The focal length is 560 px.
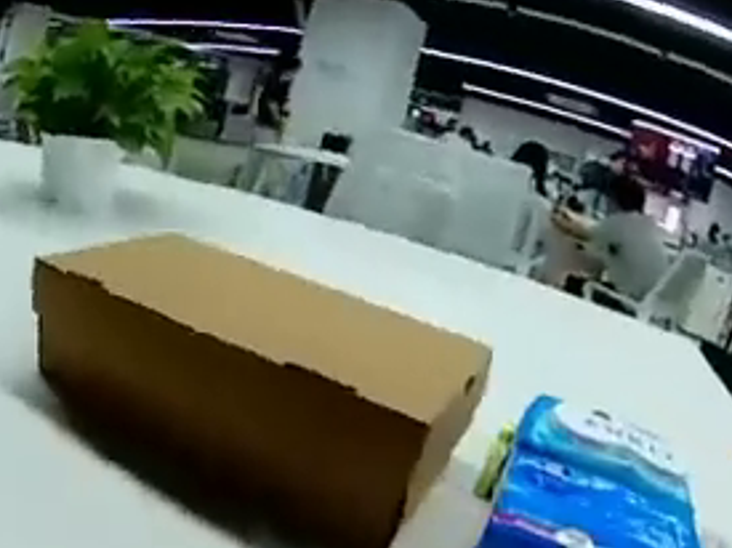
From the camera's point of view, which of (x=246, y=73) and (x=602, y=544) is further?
(x=246, y=73)

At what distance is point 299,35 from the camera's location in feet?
17.965

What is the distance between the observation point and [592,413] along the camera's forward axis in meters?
0.387

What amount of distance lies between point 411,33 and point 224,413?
5.799 metres

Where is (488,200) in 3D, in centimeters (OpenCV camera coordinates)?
(28.9, -17.5, 129.7)

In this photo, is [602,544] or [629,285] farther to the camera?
[629,285]

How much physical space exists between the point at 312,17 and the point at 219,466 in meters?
5.840

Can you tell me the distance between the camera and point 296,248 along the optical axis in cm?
94.2

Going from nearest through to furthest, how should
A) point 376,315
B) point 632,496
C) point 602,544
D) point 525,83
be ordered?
point 602,544 → point 632,496 → point 376,315 → point 525,83

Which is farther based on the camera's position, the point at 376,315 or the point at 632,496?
the point at 376,315

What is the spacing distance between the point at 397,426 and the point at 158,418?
15.4cm

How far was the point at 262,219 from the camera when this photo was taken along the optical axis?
1.118m

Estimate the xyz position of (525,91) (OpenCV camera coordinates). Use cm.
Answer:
(158.0, -181.8, 518.6)

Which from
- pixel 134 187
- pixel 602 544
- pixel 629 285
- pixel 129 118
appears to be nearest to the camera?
pixel 602 544

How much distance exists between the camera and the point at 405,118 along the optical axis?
5562 mm

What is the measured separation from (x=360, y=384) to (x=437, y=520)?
128 mm

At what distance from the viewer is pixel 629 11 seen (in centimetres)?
399.9

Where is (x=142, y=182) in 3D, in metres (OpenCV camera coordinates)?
(-0.533, -0.233, 1.270)

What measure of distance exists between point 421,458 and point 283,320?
0.124 metres

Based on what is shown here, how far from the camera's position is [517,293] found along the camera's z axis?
1016 millimetres

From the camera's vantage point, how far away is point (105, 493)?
28.0 cm

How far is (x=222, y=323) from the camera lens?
313 mm

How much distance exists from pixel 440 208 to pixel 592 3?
3998 mm
